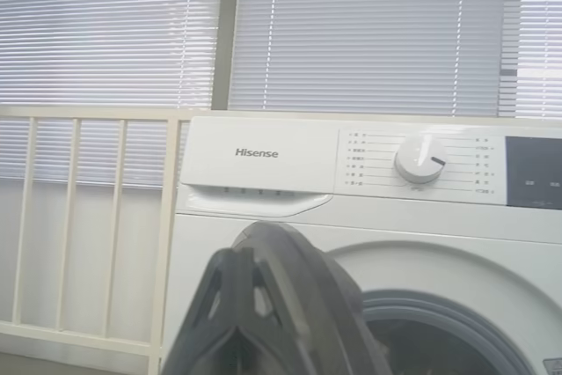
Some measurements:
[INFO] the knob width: 2.0 in.
